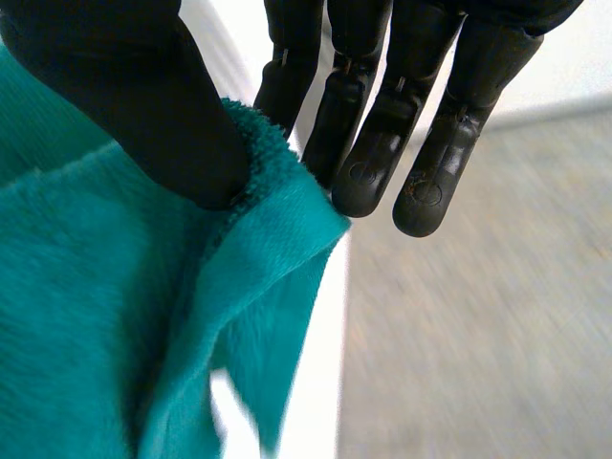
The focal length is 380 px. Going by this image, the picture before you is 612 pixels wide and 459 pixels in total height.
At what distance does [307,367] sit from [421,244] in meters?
0.335

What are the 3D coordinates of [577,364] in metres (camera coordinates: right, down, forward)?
(0.370, 0.187, 0.503)

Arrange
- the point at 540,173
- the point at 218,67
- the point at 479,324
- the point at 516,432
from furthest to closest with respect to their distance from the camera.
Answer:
the point at 540,173 > the point at 479,324 > the point at 516,432 > the point at 218,67

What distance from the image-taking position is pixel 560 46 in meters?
0.679

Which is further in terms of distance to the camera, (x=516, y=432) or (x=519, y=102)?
(x=519, y=102)

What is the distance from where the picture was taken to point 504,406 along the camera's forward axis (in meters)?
0.506

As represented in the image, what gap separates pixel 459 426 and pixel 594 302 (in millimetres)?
263

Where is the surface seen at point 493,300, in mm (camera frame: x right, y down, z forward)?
(300, 117, 589)

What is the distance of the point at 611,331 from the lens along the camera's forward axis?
51.0cm

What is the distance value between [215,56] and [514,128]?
66.4 cm

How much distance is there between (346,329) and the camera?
65.1 centimetres

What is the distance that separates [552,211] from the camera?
0.637 m

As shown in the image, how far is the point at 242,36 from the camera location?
1.334 ft

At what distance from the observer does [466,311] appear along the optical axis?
0.595m

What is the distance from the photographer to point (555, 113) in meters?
0.748

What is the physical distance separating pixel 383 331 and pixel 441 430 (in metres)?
0.164

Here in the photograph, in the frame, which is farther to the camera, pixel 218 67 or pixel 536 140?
pixel 536 140

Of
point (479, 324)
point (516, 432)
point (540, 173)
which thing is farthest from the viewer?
point (540, 173)

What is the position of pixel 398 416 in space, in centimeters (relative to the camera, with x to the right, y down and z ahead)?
(13.9, 27.7, 54.6)

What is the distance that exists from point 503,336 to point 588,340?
104 mm

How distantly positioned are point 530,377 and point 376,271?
11.19 inches

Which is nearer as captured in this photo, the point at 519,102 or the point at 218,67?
the point at 218,67

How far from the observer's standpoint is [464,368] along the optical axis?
550 millimetres
